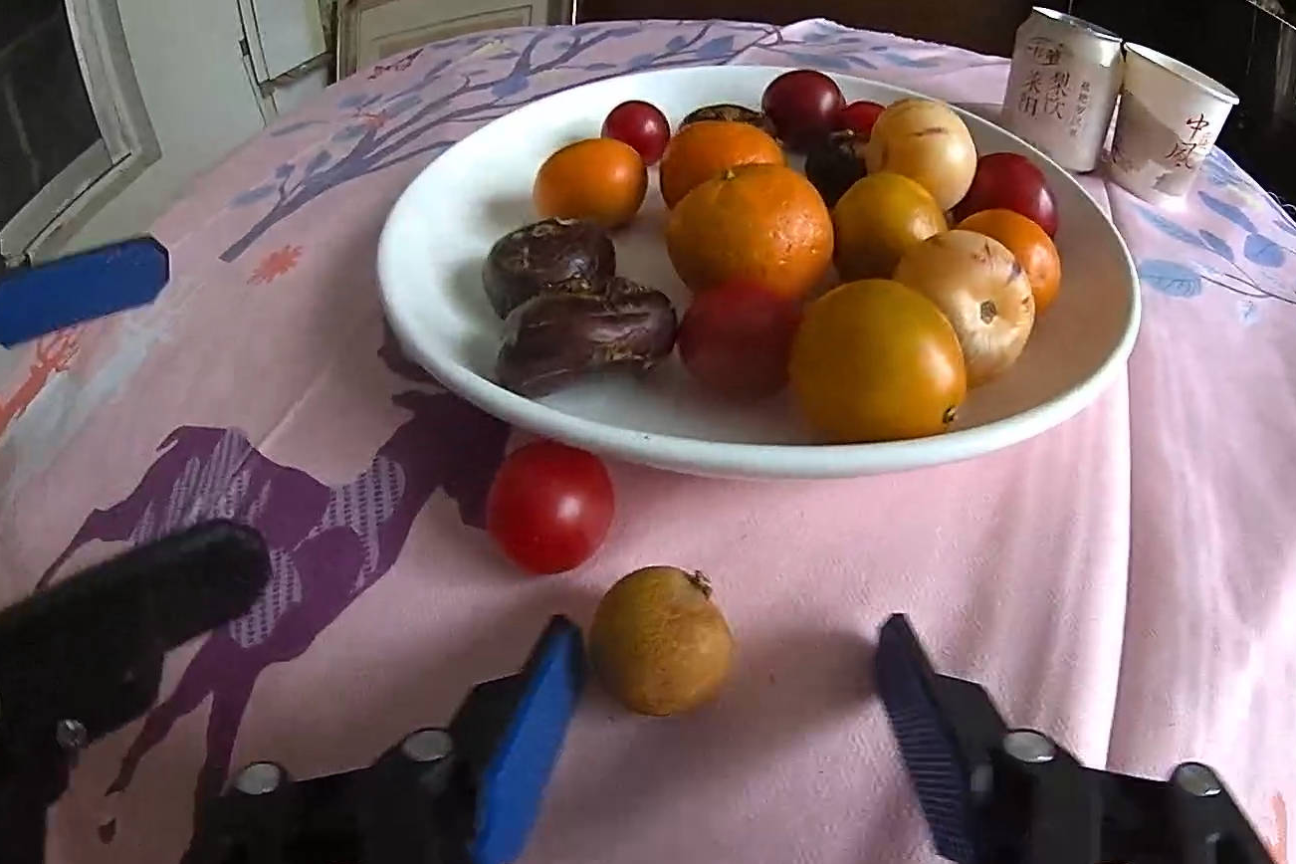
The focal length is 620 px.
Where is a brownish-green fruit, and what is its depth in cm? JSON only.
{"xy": [658, 635], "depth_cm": 10.7}
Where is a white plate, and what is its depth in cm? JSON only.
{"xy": [680, 442], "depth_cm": 11.2}
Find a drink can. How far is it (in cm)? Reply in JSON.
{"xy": [1062, 92], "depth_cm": 24.7}
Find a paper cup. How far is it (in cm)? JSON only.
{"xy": [1173, 109], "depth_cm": 21.8}
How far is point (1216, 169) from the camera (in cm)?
30.6
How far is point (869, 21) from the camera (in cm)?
83.5
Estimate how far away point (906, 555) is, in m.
0.140
